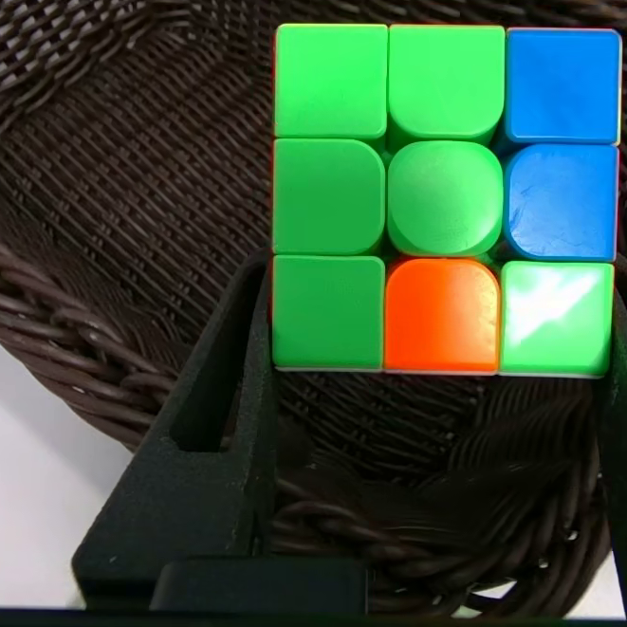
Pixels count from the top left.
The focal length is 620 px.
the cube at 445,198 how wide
around 2.1 centimetres

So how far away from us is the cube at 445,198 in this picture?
around 10.9 centimetres

